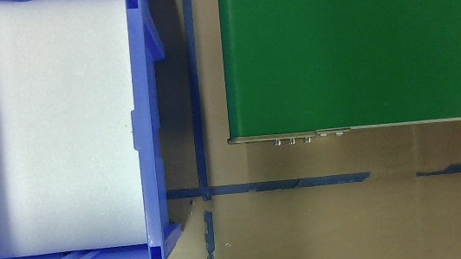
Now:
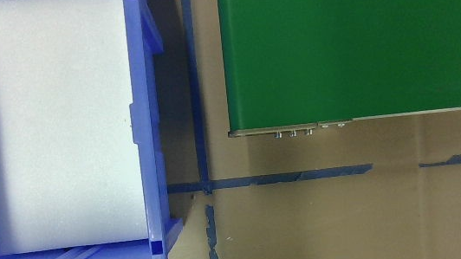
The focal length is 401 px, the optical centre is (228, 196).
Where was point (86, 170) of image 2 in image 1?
[86, 175]
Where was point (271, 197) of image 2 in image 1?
[270, 204]
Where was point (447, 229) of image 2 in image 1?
[444, 237]
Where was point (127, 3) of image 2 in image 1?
[130, 12]
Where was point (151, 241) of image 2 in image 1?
[150, 246]
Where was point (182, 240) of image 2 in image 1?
[181, 245]
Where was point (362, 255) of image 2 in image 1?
out of view
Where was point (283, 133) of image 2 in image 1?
[282, 141]
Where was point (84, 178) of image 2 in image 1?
[84, 182]
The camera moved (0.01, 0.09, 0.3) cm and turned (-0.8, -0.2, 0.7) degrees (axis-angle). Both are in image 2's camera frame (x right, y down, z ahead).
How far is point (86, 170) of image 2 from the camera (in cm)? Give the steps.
Same point in image 1: (86, 175)
Lens distortion: small
With the camera's turn undone = (86, 175) rotated by (0.8, 0.2, -0.7) degrees = (87, 171)
Parallax in x = 87 − 86 = 1 px, too small to triangulate
Depth ≈ 40.0 cm
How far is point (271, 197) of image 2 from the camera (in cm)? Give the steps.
Same point in image 1: (270, 204)
Lens distortion: small
With the camera's turn undone = (270, 204) rotated by (0.8, 0.2, -0.7) degrees = (271, 198)
Parallax in y = 198 − 197 = 1 px, too small to triangulate
Depth ≈ 43.6 cm
